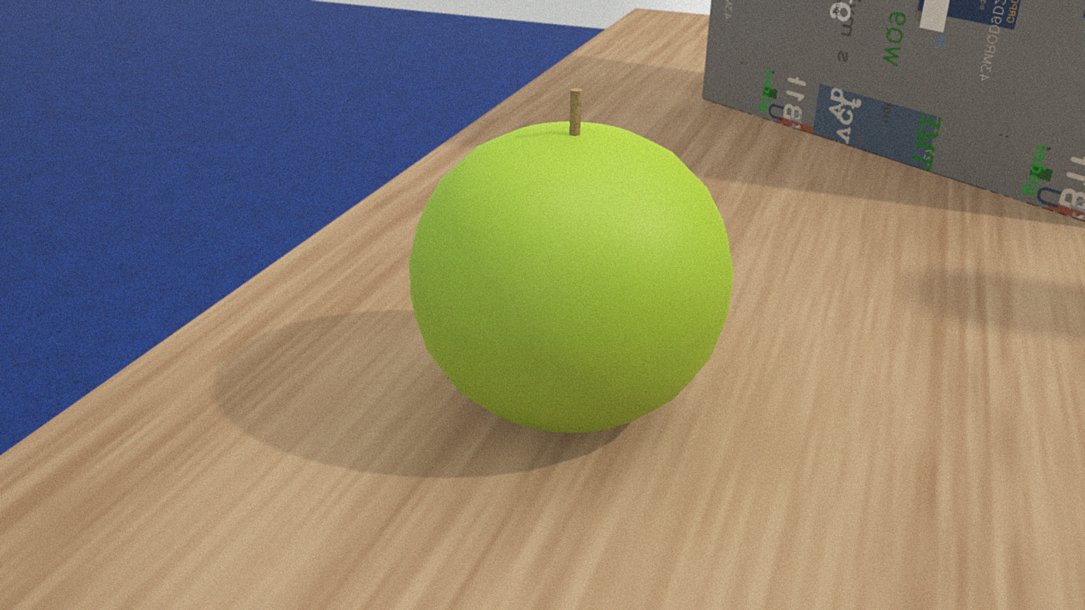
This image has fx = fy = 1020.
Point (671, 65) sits 561 mm from the camera.
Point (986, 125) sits 390 mm from the camera.
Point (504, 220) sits 212 mm from the camera.
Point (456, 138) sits 444 mm from the camera.
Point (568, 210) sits 210 mm from the camera.
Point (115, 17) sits 4802 mm from the camera.
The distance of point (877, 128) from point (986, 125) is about 49 mm.
